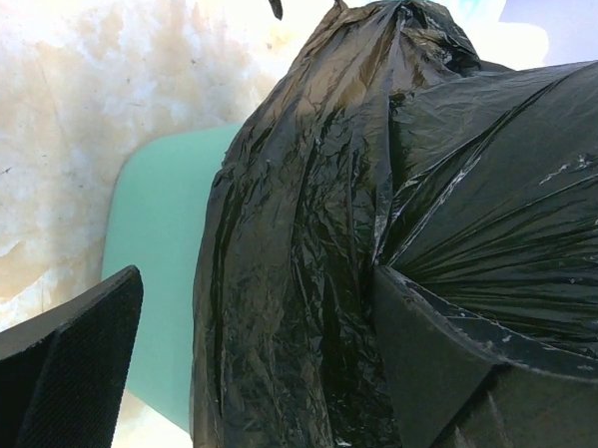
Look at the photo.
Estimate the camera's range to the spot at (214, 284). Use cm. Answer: 17.9
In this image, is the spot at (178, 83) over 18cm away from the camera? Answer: yes
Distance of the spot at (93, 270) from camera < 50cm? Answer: yes
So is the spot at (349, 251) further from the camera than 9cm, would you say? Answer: yes
